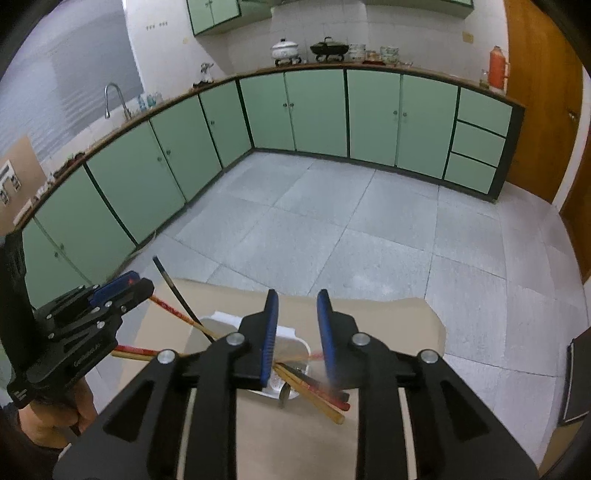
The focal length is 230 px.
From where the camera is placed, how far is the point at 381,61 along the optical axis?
1067 mm

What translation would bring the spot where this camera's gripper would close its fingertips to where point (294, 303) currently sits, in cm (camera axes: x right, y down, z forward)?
(-0.5, 7.3, 26.9)

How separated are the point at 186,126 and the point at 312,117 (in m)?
0.929

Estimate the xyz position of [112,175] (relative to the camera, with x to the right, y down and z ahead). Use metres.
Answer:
(-1.092, -0.393, 0.971)

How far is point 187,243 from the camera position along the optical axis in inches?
51.51

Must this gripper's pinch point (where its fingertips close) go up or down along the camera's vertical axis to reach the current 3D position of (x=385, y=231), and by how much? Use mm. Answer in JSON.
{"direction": "up", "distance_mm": 95}

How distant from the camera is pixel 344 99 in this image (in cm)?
129.7

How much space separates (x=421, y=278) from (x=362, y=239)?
0.370 meters

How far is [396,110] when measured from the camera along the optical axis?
1.174 meters

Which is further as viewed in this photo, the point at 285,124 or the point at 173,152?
the point at 285,124

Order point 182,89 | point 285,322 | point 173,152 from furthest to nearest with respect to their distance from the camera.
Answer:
point 182,89 > point 173,152 > point 285,322

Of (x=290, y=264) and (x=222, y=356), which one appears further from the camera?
(x=290, y=264)

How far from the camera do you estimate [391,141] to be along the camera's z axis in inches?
53.70

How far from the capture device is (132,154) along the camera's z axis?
103.4 centimetres

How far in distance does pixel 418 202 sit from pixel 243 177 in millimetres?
1326

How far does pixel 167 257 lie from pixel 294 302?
1171 mm

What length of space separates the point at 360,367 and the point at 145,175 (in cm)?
155.1

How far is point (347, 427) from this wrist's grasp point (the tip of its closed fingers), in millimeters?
266

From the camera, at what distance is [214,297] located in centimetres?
42.3

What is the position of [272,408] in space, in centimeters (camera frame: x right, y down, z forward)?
(-3.6, 25.1, 27.4)

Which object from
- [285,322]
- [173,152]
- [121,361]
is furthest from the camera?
[173,152]

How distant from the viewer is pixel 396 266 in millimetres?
1011

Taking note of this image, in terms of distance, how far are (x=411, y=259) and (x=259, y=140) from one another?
64.92 inches

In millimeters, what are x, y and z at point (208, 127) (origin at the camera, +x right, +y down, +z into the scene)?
(-682, -886, 1493)

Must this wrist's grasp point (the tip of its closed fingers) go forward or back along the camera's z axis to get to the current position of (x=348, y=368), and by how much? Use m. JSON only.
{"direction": "back", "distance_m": 0.057}

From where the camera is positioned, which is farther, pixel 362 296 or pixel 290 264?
pixel 290 264

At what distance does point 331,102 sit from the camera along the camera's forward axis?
4.466ft
